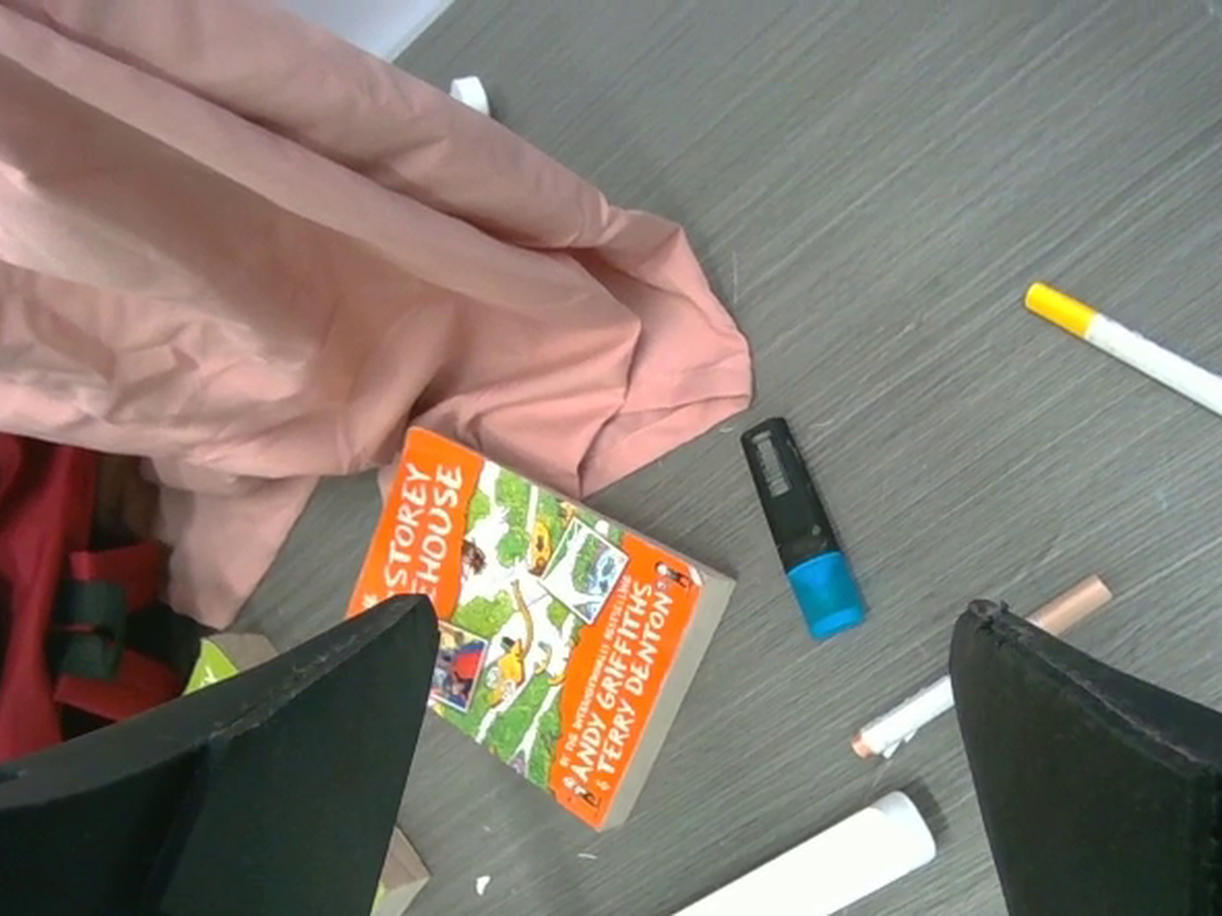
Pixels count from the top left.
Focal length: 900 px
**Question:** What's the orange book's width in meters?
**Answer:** 0.131

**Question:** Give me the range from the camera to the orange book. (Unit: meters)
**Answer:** 0.439

